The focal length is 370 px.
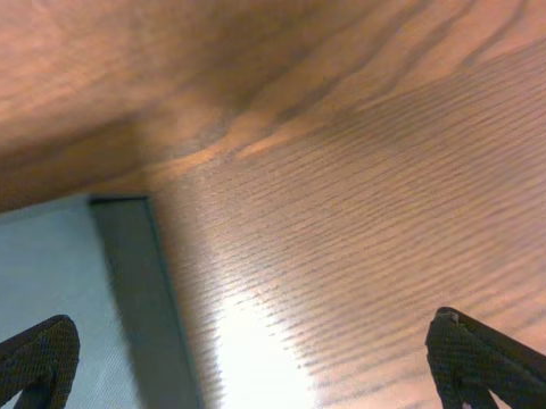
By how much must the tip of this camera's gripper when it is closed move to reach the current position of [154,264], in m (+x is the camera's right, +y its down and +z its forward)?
(-0.062, 0.000, 0.116)

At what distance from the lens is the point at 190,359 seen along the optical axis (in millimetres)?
227

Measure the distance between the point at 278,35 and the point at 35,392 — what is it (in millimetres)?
211

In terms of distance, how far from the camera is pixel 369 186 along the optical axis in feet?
0.748

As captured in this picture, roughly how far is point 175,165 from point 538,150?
0.717ft

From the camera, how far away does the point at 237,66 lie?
22.2cm

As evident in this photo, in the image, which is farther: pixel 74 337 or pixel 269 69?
pixel 269 69

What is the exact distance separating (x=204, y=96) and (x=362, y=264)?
0.461 feet

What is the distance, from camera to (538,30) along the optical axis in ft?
0.749

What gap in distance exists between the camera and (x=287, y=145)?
0.225m

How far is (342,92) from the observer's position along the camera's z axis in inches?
8.86

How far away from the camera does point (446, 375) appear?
87mm

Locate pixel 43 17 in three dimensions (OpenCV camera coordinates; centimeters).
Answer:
(-14.1, -11.6, 21.6)

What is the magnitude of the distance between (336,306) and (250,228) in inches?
2.78

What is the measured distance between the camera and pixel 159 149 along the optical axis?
222 mm

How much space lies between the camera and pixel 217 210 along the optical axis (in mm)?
225

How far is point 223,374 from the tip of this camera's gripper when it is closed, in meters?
0.154

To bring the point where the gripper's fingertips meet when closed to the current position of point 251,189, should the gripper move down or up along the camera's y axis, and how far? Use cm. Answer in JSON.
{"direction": "up", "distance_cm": 4.4}

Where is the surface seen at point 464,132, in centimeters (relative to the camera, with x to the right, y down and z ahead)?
(11.5, -4.3, 22.9)

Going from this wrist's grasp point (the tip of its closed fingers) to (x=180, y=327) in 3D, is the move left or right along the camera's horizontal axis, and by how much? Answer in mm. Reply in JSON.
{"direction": "left", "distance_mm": 51}

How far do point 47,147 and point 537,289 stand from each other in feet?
1.027

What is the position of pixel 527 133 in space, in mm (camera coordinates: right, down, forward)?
(152, -43, 230)

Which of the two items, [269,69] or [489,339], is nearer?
[489,339]
